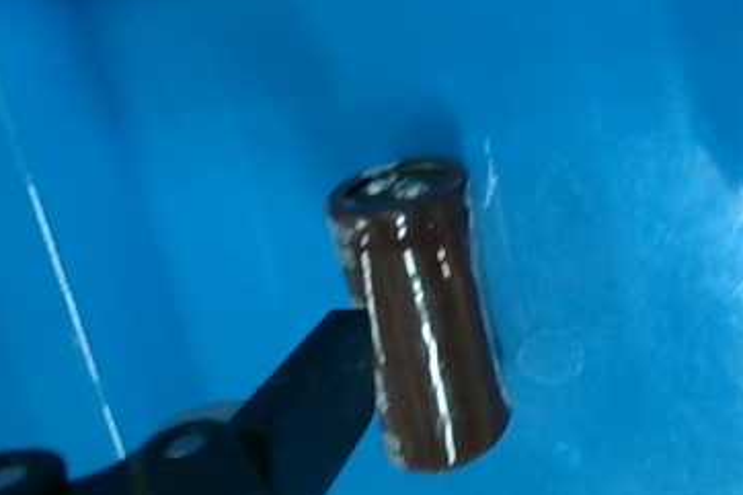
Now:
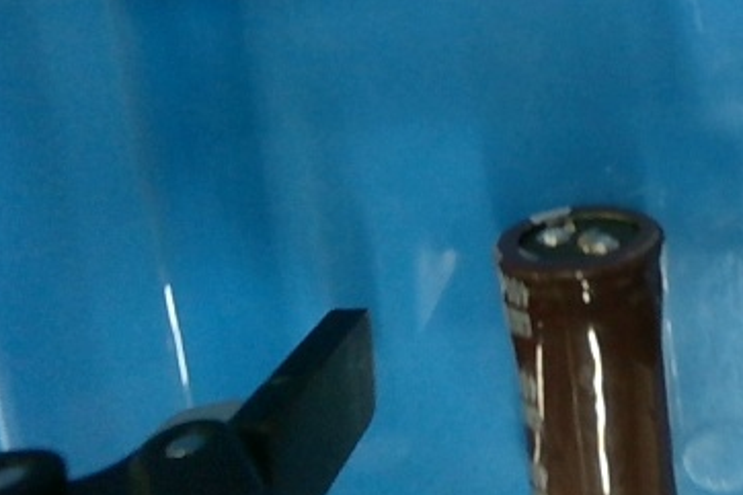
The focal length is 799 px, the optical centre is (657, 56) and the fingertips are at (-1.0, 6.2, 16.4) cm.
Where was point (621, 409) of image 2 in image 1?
[441, 319]
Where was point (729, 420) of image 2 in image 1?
[552, 323]
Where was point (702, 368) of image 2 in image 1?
[525, 281]
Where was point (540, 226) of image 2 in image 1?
[367, 180]
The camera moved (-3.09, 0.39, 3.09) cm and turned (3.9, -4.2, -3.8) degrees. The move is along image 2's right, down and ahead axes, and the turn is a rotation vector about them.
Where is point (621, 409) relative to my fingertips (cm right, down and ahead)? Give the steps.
Match in image 1: (441, 319)
Lens distortion: small
With the camera's turn undone = (441, 319) rotated by (-3.9, 4.2, 3.8) degrees = (480, 362)
Parallax in x = 480 - 621 = -141 px
Pixels from centre = 480 - 657 = -177 px
Depth = (focal length × move right - pixels from centre × move ahead) / parallax = (799 × (-3.09) - (-177) × 3.09) / (-141) = (-2468.91 - (-546.93)) / (-141) = -1921.98 / (-141) = 13.6 cm
Right of the camera = (x - centre x) × depth / focal length = (621 - 657) × 13.6 / 799 = -0.6 cm
Down from the camera = (y - centre y) × depth / focal length = (409 - 56) × 13.6 / 799 = 6.0 cm
Offset = (right, down, depth) - fingertips = (-0.6, 6.0, 13.6) - (-1.0, 6.2, 16.4) = (0.4, -0.2, -2.8) cm
Would the fingertips close on that exact spot? maybe
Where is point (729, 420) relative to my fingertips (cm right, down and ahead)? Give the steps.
Match in image 1: (552, 323)
Lens distortion: small
With the camera's turn undone = (552, 323) rotated by (-3.9, 4.2, 3.8) degrees = (590, 377)
Parallax in x = 590 - 729 = -139 px
Pixels from centre = 590 - 657 = -67 px
Depth = (focal length × move right - pixels from centre × move ahead) / parallax = (799 × (-3.09) - (-67) × 3.09) / (-139) = (-2468.91 - (-207.03)) / (-139) = -2261.88 / (-139) = 16.3 cm
Right of the camera = (x - centre x) × depth / focal length = (729 - 657) × 16.3 / 799 = 1.5 cm
Down from the camera = (y - centre y) × depth / focal length = (420 - 56) × 16.3 / 799 = 7.4 cm
Offset = (right, down, depth) - fingertips = (1.5, 7.4, 16.3) - (-1.0, 6.2, 16.4) = (2.5, 1.2, -0.1) cm
Would the fingertips close on that exact spot? maybe
